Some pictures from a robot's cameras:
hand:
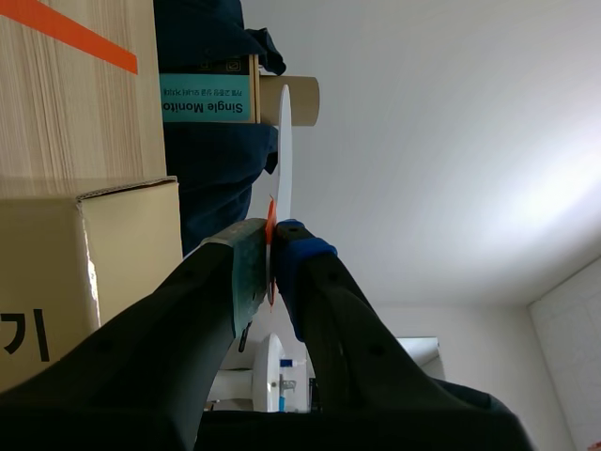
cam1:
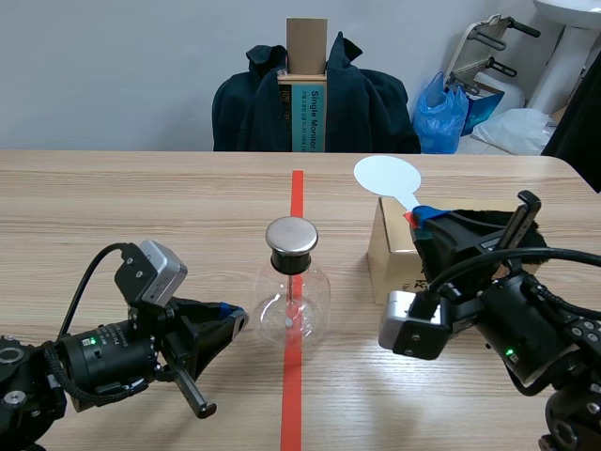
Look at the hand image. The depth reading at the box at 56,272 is 0.13m.
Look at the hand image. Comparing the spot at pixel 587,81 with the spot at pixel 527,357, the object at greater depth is the spot at pixel 527,357.
